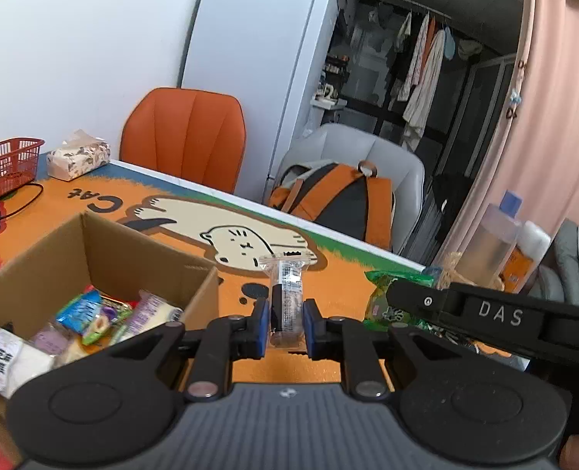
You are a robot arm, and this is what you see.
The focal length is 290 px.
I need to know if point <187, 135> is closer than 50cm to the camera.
no
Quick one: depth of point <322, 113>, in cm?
approximately 176.0cm
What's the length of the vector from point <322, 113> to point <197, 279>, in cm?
approximately 177.2cm
